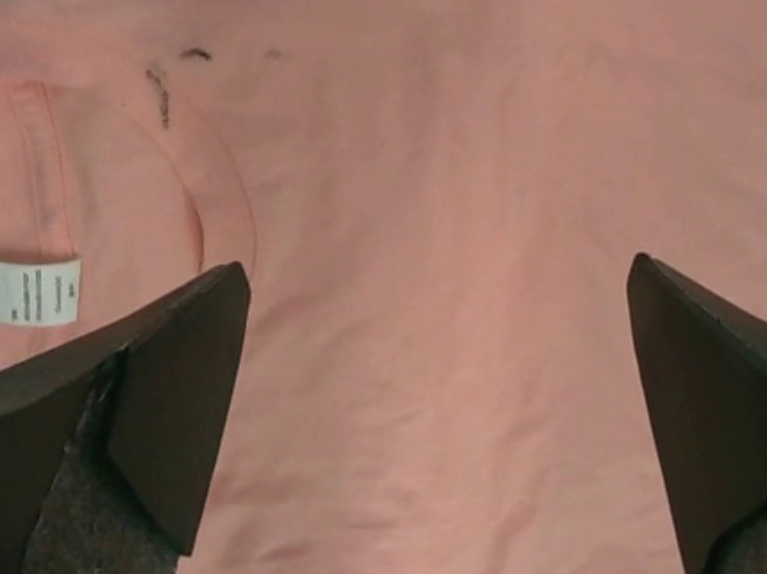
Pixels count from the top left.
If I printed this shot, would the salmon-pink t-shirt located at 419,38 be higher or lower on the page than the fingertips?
higher
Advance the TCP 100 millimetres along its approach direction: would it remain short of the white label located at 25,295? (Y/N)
N
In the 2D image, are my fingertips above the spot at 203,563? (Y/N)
Y
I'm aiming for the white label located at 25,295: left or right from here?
left
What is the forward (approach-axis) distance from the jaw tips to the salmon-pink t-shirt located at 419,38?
6.3 inches
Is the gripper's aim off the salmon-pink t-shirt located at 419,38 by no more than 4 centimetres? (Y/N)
N
